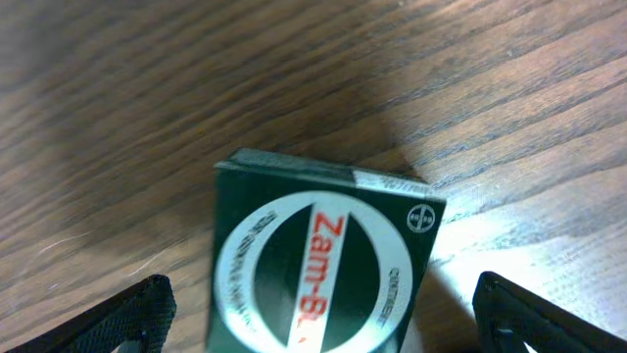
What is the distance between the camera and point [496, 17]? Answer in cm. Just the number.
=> 9.8
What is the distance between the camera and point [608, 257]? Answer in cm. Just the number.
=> 11.8
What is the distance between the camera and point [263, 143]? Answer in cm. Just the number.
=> 10.8
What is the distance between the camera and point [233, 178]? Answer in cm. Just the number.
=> 8.3
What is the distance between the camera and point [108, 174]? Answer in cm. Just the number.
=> 11.0
